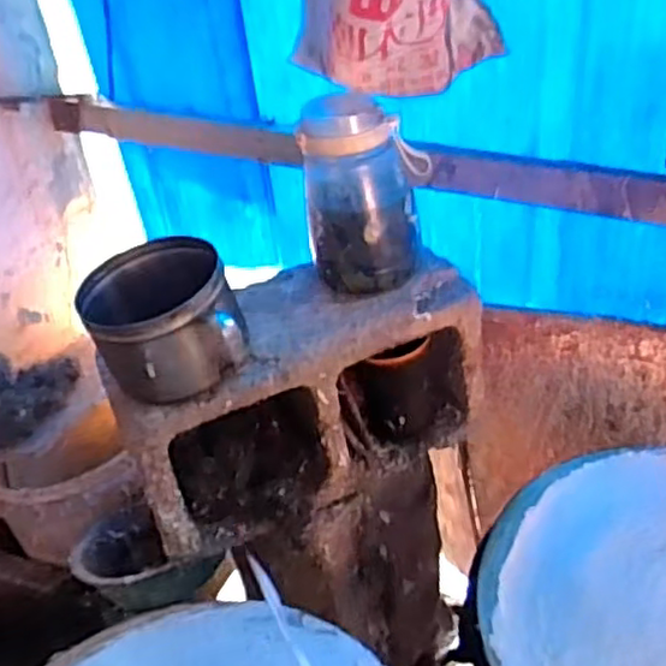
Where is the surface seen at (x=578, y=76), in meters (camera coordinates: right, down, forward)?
(0.259, -0.271, 0.798)

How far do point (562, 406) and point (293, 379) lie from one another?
47.0cm

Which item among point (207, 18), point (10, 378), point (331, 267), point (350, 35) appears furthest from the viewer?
point (10, 378)

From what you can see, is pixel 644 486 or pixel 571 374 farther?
pixel 571 374

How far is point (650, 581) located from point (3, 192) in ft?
3.126

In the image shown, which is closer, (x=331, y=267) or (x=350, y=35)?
(x=350, y=35)

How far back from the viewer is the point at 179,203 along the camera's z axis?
3.871ft

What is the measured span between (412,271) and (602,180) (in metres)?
0.219

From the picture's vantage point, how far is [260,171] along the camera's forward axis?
3.559 ft

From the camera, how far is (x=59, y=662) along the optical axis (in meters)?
0.682

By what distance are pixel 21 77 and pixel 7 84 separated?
26mm

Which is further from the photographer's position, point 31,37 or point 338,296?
point 31,37

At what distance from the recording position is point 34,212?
116.9 centimetres

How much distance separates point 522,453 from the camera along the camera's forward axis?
1148 mm

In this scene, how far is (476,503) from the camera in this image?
51.36 inches

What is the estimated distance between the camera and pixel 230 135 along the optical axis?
1.029 meters

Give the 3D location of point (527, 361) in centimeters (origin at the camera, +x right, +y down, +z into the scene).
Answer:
(26.2, 3.7, 103.2)

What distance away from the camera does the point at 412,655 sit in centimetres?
106.7

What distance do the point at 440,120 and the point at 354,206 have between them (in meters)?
0.193

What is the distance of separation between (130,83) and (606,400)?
775mm

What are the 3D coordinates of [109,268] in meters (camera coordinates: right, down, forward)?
(-0.210, -0.062, 0.758)

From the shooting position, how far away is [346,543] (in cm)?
88.2

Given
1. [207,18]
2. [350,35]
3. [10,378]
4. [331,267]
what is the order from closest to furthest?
[350,35] < [331,267] < [207,18] < [10,378]
